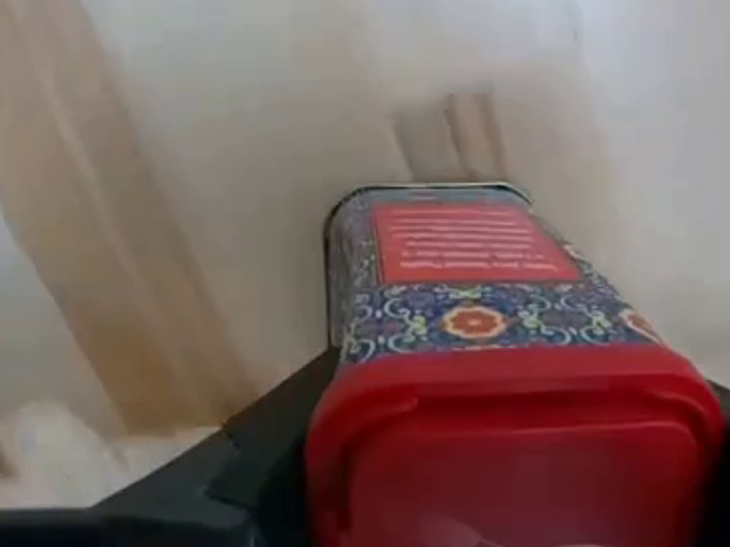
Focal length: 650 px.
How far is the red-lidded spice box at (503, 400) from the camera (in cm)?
7.0
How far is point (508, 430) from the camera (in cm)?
6.5
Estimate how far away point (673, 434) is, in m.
0.068
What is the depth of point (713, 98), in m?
0.132
